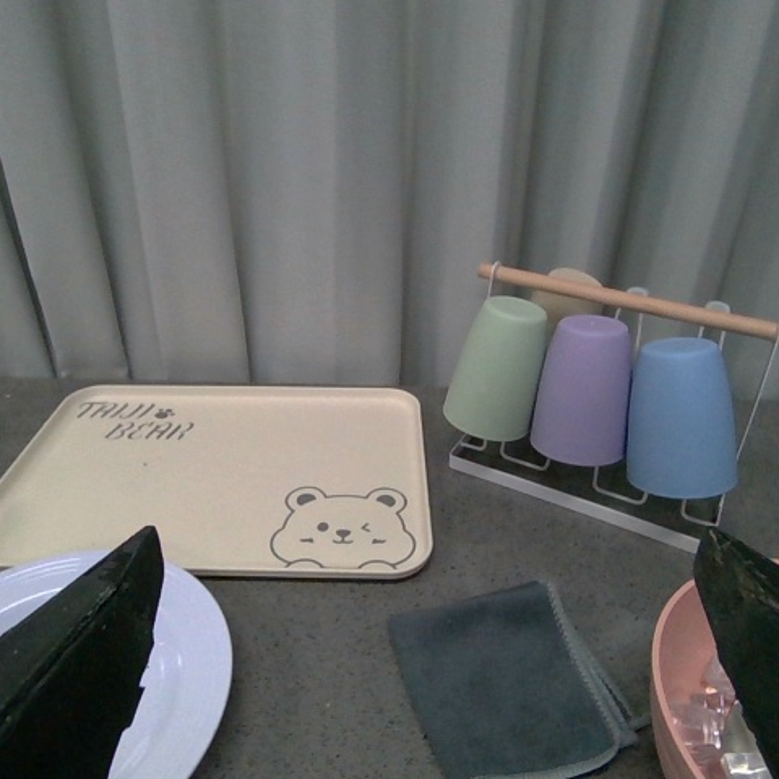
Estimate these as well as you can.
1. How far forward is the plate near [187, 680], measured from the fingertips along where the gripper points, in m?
0.173m
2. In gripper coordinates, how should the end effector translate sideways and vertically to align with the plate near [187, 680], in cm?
Left by 11.4cm, down by 27.1cm
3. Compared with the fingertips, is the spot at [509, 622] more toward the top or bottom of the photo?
Bottom
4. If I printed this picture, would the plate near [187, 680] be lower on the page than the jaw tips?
Yes
